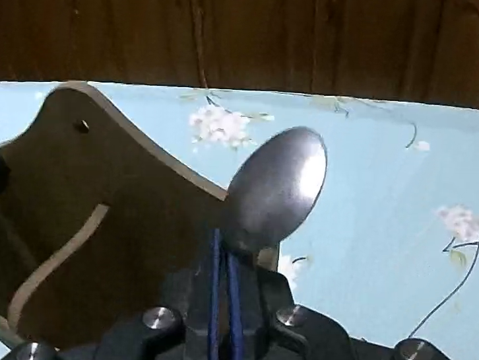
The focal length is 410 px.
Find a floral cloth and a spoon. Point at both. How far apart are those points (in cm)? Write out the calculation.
Floral cloth: pixel (455, 228), depth: about 27.7 cm
Spoon: pixel (275, 190), depth: about 9.7 cm
Gap in the image plane: about 18.6 cm
Depth gap = 27.7 - 9.7 = 18.0 cm
Distance = sqrt(gap in the image plane^2 + depth gap^2) = sqrt(18.6^2 + 18.0^2) = 25.9 cm
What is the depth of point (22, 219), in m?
0.18
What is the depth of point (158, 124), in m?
0.41
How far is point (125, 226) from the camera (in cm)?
15.9
